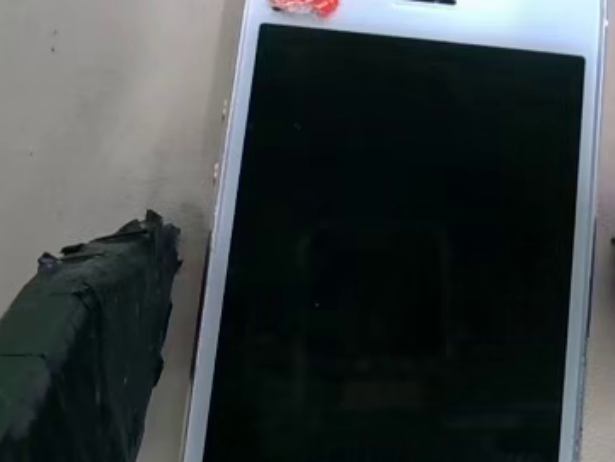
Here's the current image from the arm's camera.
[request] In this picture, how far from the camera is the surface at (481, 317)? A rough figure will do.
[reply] About 4 in from the camera.
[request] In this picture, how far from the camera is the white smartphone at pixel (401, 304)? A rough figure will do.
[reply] About 4 in from the camera.
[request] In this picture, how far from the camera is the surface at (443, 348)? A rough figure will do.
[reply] About 4 in from the camera.
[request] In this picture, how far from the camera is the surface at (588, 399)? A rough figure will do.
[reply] About 4 in from the camera.
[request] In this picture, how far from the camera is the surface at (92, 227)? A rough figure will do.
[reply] About 4 in from the camera.
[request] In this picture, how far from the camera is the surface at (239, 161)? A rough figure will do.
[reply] About 4 in from the camera.
